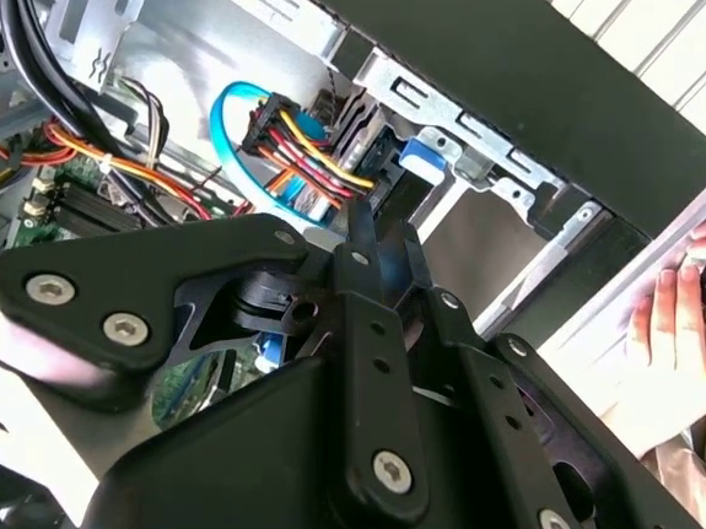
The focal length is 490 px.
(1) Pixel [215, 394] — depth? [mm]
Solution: Estimated at 330 millimeters.
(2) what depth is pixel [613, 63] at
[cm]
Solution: Around 14.8 centimeters.
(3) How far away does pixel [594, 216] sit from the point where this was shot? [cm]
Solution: Roughly 17.8 centimeters from the viewpoint.
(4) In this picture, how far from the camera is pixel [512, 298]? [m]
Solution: The depth is 0.195 meters.
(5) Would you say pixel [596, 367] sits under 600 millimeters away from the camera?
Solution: yes
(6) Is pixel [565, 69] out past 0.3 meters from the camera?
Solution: no
